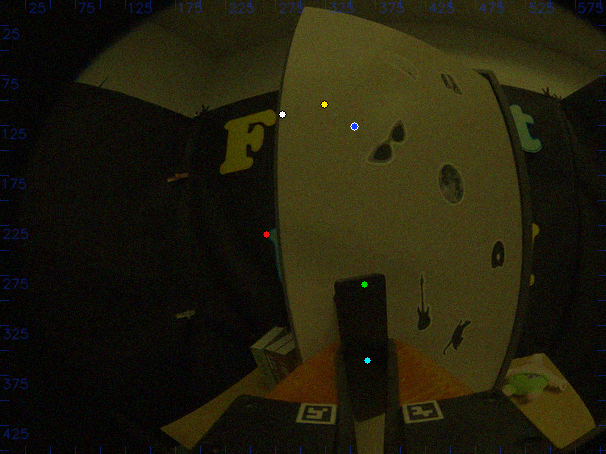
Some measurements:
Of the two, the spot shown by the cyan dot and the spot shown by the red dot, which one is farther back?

the spot shown by the red dot

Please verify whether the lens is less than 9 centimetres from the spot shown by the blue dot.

no

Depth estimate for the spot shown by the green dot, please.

12.3 centimetres

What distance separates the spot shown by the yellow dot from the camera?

13.6 centimetres

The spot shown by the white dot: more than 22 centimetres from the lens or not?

no

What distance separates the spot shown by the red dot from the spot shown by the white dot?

62.9 centimetres

